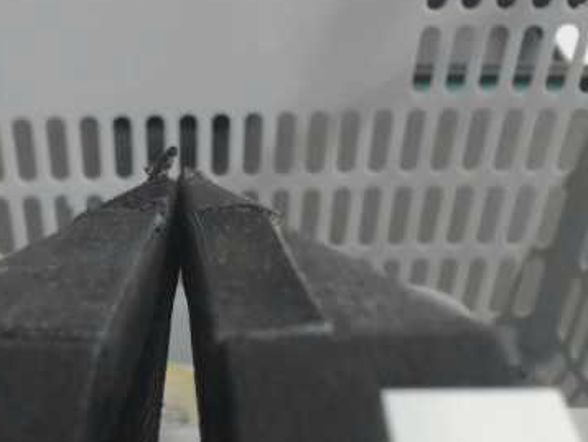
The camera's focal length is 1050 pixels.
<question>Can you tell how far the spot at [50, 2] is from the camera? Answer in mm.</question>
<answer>Close to 452mm.</answer>
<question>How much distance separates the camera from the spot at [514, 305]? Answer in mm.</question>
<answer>I'd say 585mm.</answer>
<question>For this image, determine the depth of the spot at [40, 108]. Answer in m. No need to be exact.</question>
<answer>Its depth is about 0.49m.</answer>
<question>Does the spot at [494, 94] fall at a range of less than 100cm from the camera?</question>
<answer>Yes</answer>
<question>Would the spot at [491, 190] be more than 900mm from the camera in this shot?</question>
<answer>No</answer>
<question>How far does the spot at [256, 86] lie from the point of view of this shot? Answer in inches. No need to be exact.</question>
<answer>It's about 19in away.</answer>
